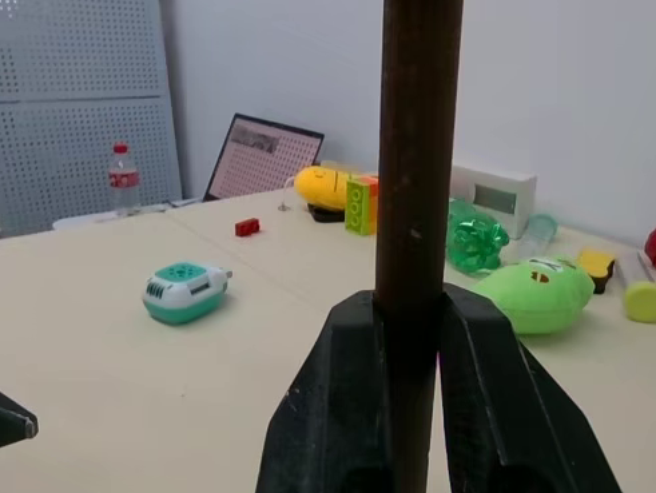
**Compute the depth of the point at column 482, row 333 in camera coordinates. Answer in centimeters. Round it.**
7 centimeters

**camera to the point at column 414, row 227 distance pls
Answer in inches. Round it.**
3 inches

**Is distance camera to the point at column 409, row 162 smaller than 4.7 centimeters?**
no

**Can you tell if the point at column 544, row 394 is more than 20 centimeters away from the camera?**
no

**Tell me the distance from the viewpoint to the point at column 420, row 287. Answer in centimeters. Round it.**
9 centimeters

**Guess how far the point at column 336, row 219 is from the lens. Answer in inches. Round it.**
28 inches

